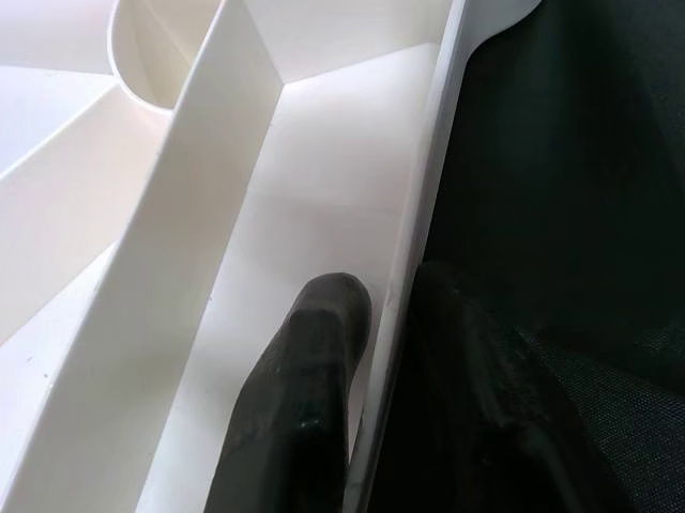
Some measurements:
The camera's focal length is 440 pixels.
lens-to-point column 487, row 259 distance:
4.1 in
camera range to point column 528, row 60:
4.9 in
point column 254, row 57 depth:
5.3 in
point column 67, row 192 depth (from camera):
5.2 in
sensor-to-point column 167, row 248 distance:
4.4 in
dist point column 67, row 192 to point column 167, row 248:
1.9 in
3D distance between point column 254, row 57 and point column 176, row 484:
4.9 in
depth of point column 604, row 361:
3.5 in
